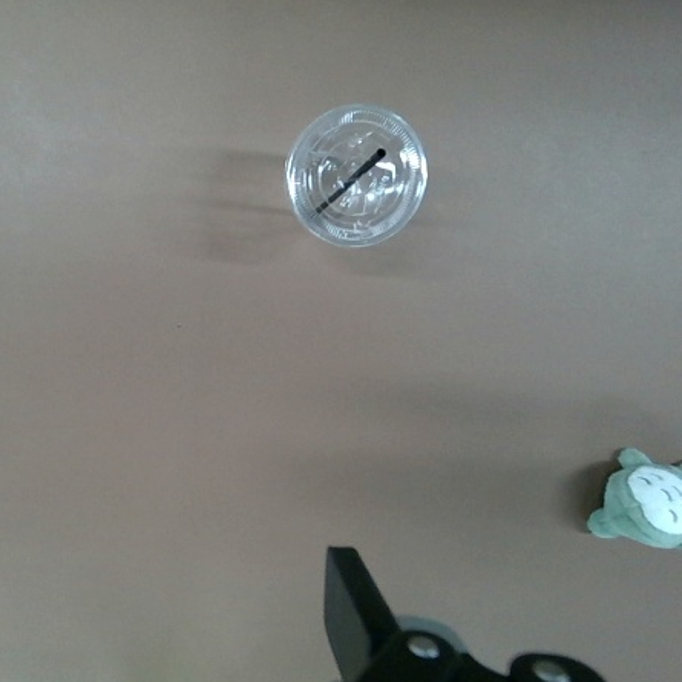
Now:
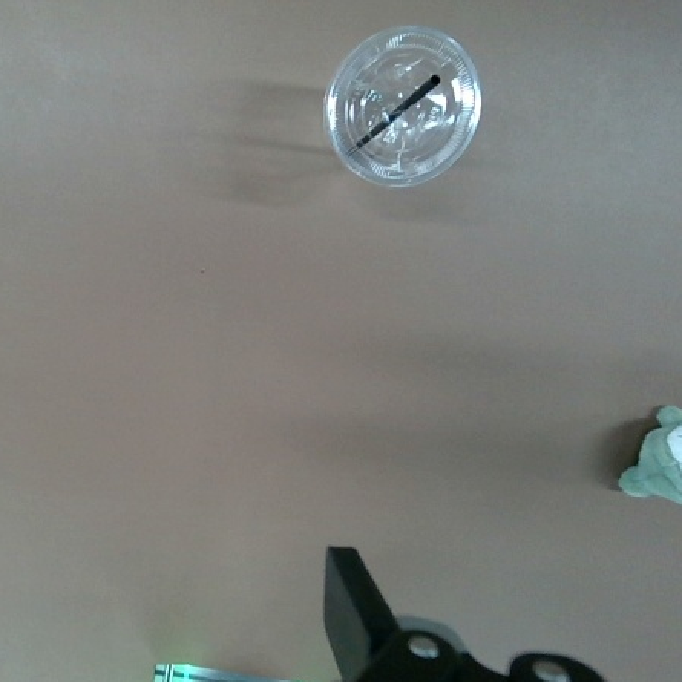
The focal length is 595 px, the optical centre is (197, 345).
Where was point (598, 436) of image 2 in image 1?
[564, 478]
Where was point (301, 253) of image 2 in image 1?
[272, 308]
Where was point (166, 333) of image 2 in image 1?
[145, 385]
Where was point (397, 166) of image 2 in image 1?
[354, 228]
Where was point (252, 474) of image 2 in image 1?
[231, 523]
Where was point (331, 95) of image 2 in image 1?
[291, 166]
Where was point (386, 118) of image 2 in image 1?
[342, 186]
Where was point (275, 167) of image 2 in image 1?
[245, 228]
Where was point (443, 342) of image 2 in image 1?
[411, 390]
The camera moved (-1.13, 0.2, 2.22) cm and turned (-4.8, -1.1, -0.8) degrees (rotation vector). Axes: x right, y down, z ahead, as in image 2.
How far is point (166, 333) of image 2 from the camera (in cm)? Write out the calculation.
In image 1: (145, 385)
Lens distortion: small
Without the rotation = (145, 385) rotated by (4.8, 1.1, 0.8) degrees = (156, 334)
Disparity in x = 156 − 166 = -10 px
Pixels from centre = 156 − 197 = -41 px
Depth = (focal length × move right − pixels from centre × move ahead) ÷ disparity = (595 × (-1.13) − (-41) × 2.22) ÷ (-10) = (-672.35 − (-91.02)) ÷ (-10) = -581.33 ÷ (-10) = 58.1 cm
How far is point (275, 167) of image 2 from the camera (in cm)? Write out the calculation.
In image 1: (245, 228)
Lens distortion: small
Without the rotation = (245, 228) rotated by (4.8, 1.1, 0.8) degrees = (260, 176)
Disparity in x = 260 − 275 = -15 px
Pixels from centre = 260 − 197 = 63 px
Depth = (focal length × move right − pixels from centre × move ahead) ÷ disparity = (595 × (-1.13) − 63 × 2.22) ÷ (-15) = (-672.35 − 139.86) ÷ (-15) = -812.21 ÷ (-15) = 54.1 cm
